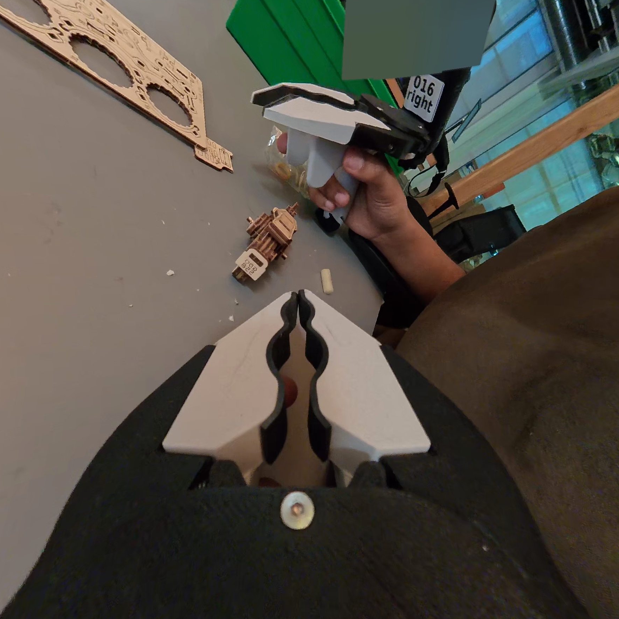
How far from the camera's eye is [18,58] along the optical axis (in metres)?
0.14

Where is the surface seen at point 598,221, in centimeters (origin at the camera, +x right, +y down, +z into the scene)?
(25.8, -7.8, 26.2)

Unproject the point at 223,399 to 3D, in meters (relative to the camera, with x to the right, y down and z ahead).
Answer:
(-0.023, 0.024, 0.074)

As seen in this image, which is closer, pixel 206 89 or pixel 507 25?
pixel 206 89

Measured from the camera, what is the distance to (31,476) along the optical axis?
0.09 metres

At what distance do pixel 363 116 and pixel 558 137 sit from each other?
2.78 meters

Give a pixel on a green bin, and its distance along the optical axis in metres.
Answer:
(293, 27), 0.336 metres

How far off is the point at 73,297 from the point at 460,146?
19.178 ft

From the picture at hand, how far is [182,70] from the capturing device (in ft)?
0.78

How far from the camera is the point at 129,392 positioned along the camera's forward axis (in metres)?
0.12

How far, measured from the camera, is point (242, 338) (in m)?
0.10

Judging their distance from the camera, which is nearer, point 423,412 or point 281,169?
point 423,412

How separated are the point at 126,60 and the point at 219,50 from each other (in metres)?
0.16

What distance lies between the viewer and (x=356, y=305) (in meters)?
0.33

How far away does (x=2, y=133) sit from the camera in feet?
0.40

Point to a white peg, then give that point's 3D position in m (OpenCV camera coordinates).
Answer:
(326,281), at (0.017, -0.027, 0.283)

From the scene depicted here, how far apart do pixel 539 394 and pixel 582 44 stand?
6217 millimetres

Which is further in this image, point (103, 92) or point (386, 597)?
point (103, 92)

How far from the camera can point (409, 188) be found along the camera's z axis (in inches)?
116.28
